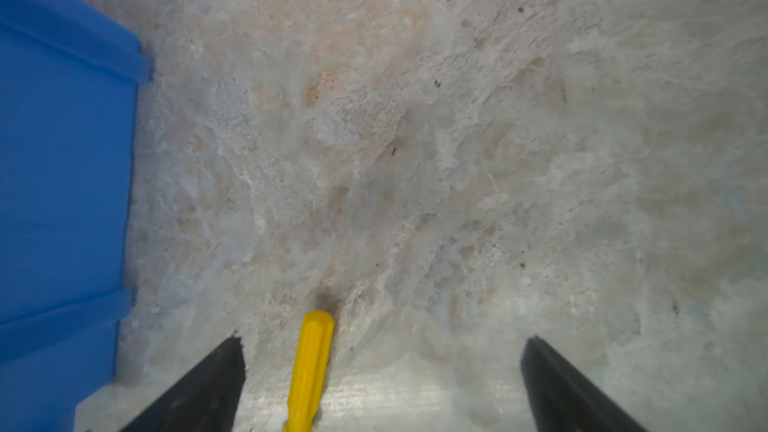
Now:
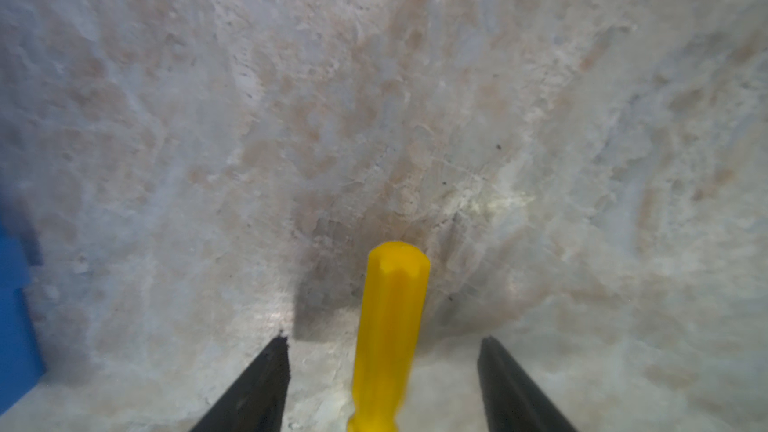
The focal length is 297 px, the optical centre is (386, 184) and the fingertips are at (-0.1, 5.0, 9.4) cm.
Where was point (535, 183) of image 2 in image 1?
[395, 285]
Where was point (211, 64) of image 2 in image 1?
[245, 212]
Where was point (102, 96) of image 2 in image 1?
[191, 222]
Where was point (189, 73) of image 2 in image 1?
[234, 215]
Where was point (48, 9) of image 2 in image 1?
[178, 182]
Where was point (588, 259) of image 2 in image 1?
[426, 332]
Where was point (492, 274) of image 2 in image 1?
[374, 336]
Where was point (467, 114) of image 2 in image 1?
[362, 247]
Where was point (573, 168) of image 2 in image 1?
[414, 279]
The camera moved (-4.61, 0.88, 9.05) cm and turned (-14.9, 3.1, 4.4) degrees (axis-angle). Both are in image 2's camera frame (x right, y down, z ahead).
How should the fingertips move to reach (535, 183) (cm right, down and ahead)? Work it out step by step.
In image 1: (395, 285)
Lens distortion: small
With the camera's turn undone = (395, 285) rotated by (14.9, -3.1, -4.4) degrees = (383, 204)
Disparity in x = 383 - 535 = -152 px
Pixels from centre = 383 - 386 = -3 px
Depth = (focal length * move right - pixels from centre * move ahead) / disparity = (297 * (-4.61) - (-3) * 9.05) / (-152) = (-1369.17 - (-27.15)) / (-152) = -1342.02 / (-152) = 8.8 cm
Right of the camera = (x - centre x) * depth / focal length = (535 - 386) * 8.8 / 297 = 4.4 cm
Down from the camera = (y - centre y) * depth / focal length = (183 - 184) * 8.8 / 297 = 0.0 cm
From the fingertips = (right, down, depth) - fingertips = (4.4, 0.0, 8.8) - (-0.1, 5.0, 9.4) = (4.5, -5.0, -0.6) cm
Between the fingers? no
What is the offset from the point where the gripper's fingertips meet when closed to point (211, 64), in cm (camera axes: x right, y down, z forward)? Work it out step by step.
In image 1: (245, 212)
Lens distortion: small, but non-square pixels can throw off triangulation
Depth by eye ~ 8.5 cm
Right of the camera ~ -5.0 cm
Down from the camera ~ -3.2 cm
From the fingertips = (right, down, depth) - fingertips = (-5.0, -3.2, 8.5) - (-0.1, 5.0, 9.4) = (-4.9, -8.2, -0.9) cm
Between the fingers? no
